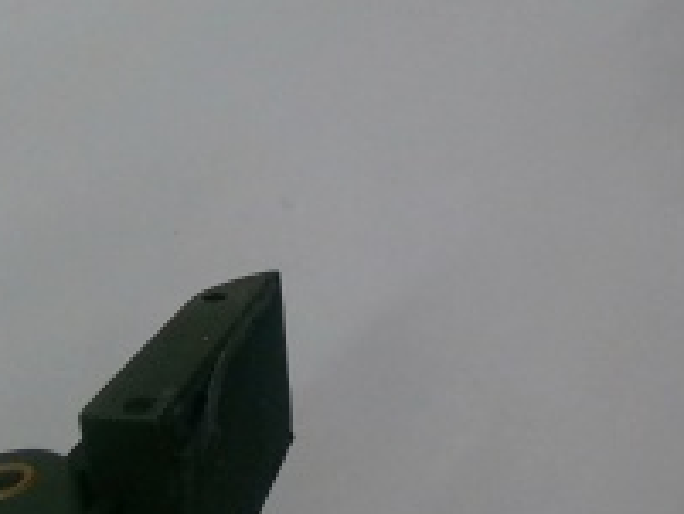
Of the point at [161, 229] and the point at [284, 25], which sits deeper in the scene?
That's the point at [284, 25].
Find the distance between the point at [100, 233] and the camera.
Roughly 22.4 centimetres.
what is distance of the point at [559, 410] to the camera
That's 19.8 centimetres.
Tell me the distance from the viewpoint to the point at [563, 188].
The depth is 24.7 centimetres.
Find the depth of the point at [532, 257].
The camera is 22.9 centimetres from the point at [532, 257].
